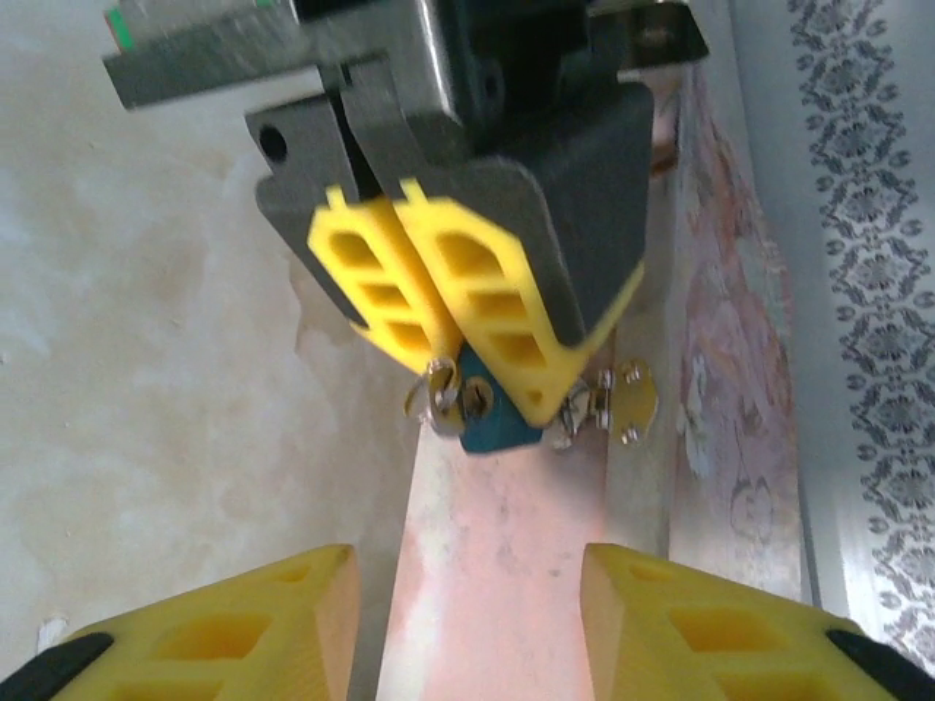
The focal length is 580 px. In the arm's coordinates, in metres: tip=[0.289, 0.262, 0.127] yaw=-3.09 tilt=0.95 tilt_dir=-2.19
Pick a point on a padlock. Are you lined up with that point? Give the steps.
Padlock: at (485, 421)
Going straight down, the gripper lands at: (222, 538)
Error right in the picture ≈ 0.017 m
Error up in the picture ≈ 0.027 m
Picture right, in the arm's axes = (cos(yaw), sin(yaw)) = (cos(-3.09), sin(-3.09)) = (-0.999, -0.052)
Picture up, in the arm's axes = (-sin(yaw), cos(yaw)) = (0.052, -0.999)
Move = error right × picture right + error up × picture up = 0.017 × (-0.999, -0.052) + 0.027 × (0.052, -0.999) = (-0.016, -0.028) m
Goal = tip + move = (0.289, 0.262) + (-0.016, -0.028) = (0.273, 0.234) m
Length of the move = √((-0.016)² + (-0.028)²) = 0.032 m
Lined up (within 0.02 m)? 0.032 ≥ 0.02, so no
